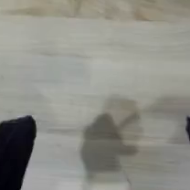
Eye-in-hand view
Measured point to point, the surface at (141, 145) and the surface at (95, 175) are 6cm apart.
The surface at (189, 62) lies at a distance from the surface at (79, 141) of about 15cm.
From the viewpoint of this photo, the surface at (95, 175) is 38cm away.
The camera's distance to the surface at (189, 62) comes out to 37cm.
Seen from the camera, the surface at (128, 37) lies at a depth of 39cm.
The camera is separated from the surface at (79, 141) by 38cm.
